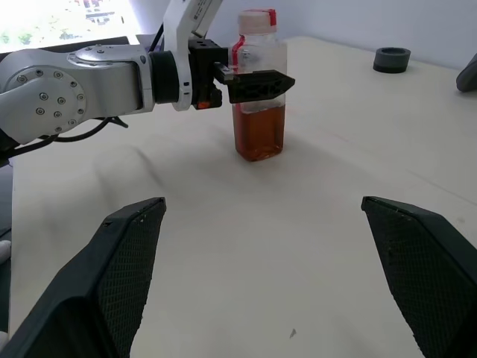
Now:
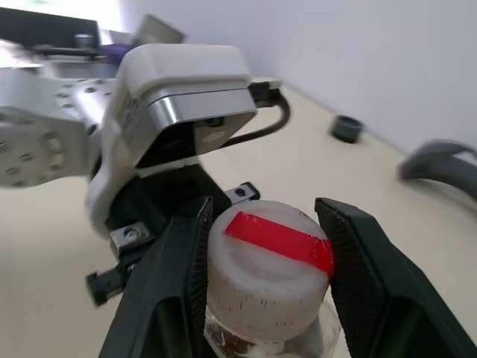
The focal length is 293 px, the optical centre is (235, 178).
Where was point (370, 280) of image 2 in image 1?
on the gripper
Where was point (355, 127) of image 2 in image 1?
[401, 55]
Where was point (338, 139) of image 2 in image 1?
[385, 72]
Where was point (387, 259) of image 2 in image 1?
on the gripper
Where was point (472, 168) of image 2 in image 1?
out of view
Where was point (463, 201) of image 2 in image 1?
out of view
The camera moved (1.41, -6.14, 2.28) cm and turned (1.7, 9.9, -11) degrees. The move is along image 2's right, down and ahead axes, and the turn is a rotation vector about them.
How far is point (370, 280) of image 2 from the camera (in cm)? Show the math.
In image 1: it moves with the camera, so can't triangulate
Depth ~ 6.3 cm
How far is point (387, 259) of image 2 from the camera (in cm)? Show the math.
In image 1: it moves with the camera, so can't triangulate
Depth ~ 6.5 cm
